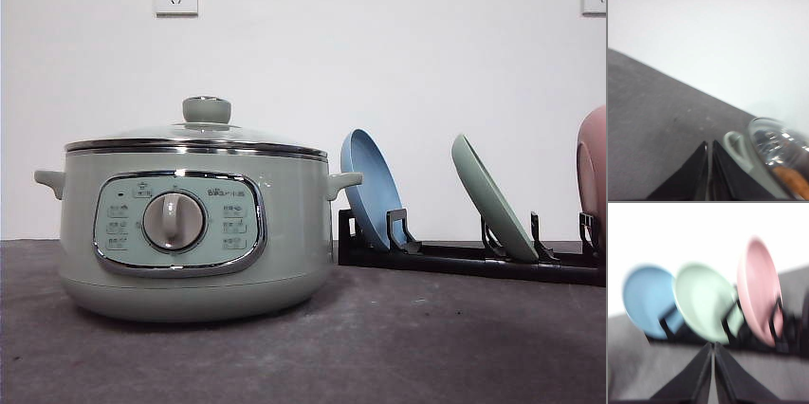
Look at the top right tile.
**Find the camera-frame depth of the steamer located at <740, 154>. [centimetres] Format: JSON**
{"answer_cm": 28.7}

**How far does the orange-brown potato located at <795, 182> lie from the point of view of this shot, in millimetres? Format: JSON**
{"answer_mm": 326}

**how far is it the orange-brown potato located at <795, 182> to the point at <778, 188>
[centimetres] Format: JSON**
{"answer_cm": 12.0}

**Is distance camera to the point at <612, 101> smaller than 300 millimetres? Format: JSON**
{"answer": false}

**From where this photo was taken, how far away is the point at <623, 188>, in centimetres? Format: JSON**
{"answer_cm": 28.8}

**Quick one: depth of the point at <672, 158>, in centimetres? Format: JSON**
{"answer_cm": 38.6}

